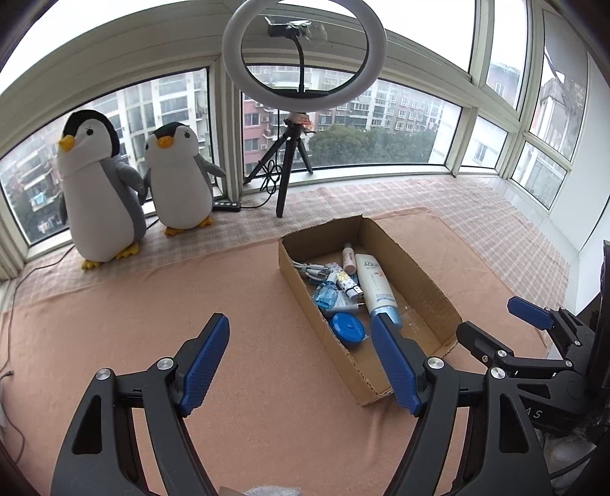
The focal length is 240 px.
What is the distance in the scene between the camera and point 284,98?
1.119 ft

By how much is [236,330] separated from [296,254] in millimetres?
151

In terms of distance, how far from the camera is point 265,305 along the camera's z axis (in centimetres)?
32.7

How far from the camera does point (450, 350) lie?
21.7cm

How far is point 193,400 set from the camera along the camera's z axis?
0.063 meters

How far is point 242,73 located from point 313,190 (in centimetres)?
34.1

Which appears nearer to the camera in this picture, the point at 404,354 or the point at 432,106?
the point at 404,354

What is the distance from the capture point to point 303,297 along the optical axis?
30.1 cm

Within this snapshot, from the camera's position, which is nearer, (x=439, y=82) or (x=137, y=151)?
(x=137, y=151)

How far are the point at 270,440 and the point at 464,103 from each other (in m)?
1.089

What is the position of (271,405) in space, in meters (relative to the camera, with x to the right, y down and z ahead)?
(-0.033, 0.175, 0.228)

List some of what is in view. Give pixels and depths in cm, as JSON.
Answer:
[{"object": "round blue tin", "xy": [347, 329], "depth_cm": 27.9}, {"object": "open brown cardboard box", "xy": [413, 267], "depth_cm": 32.2}, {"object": "white AQUA sunscreen tube", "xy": [375, 284], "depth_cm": 32.1}, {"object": "peach cloth", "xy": [152, 305], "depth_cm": 30.4}]

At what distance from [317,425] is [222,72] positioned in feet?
1.827

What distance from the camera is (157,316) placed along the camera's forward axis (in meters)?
0.292

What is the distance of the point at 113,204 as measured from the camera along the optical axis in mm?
314

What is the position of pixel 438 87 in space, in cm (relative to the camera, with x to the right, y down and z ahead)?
(40.9, -49.4, 47.6)

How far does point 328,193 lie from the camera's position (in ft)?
1.872

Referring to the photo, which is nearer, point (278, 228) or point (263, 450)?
point (263, 450)
